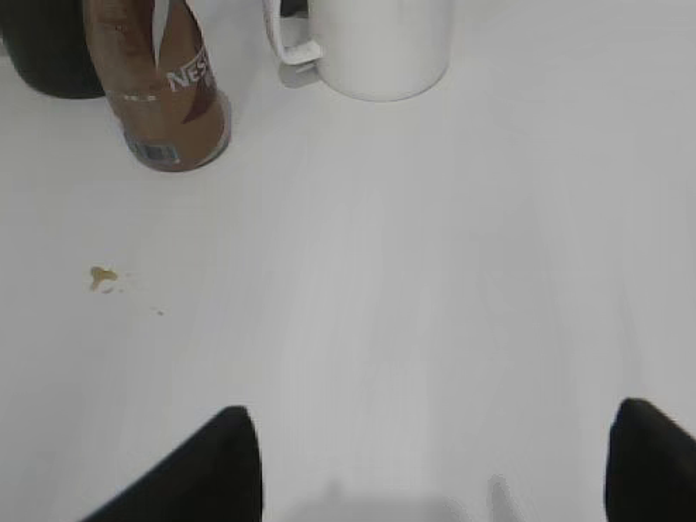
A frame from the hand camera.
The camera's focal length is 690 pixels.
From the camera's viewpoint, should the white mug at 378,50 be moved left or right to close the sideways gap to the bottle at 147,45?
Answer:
left
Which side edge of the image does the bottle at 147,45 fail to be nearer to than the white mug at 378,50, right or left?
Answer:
right
